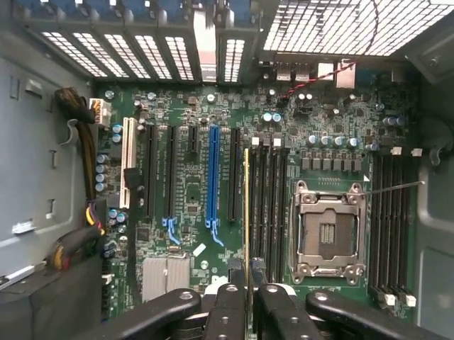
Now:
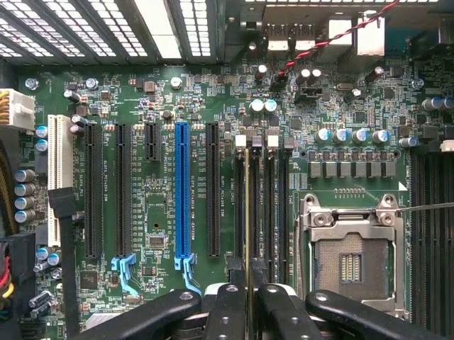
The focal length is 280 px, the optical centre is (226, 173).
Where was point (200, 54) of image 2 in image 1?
[230, 79]
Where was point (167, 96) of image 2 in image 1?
[204, 107]
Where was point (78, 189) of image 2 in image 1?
[138, 170]
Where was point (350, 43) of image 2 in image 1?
[332, 79]
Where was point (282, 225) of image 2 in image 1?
[281, 201]
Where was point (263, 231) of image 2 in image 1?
[267, 205]
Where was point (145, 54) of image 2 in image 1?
[192, 78]
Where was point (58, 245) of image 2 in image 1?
[127, 207]
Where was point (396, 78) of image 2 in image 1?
[365, 102]
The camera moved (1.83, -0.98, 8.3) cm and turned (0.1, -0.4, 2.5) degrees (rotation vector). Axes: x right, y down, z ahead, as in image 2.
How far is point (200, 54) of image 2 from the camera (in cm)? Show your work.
Match in image 1: (230, 79)
Lens distortion: small
With the camera's turn undone = (230, 79) rotated by (-0.1, 0.4, -2.5) degrees = (228, 79)
Shift in x = 228 − 200 = 28 px
Pixels from centre = 228 − 226 = 2 px
Depth = (focal length × move right − pixels from centre × move ahead) ÷ shift = (280 × 1.83 − 2 × 8.3) ÷ 28 = (512.4 − 16.6) ÷ 28 = 495.8 ÷ 28 = 17.7 cm
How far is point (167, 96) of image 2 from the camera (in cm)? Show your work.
Match in image 1: (204, 107)
Lens distortion: small
With the camera's turn undone = (204, 107) rotated by (-0.1, 0.4, -2.5) degrees = (203, 109)
Shift in x = 203 − 167 = 36 px
Pixels from centre = 203 − 226 = -23 px
Depth = (focal length × move right − pixels from centre × move ahead) ÷ shift = (280 × 1.83 − (-23) × 8.3) ÷ 36 = (512.4 − (-190.9)) ÷ 36 = 703.3 ÷ 36 = 19.5 cm
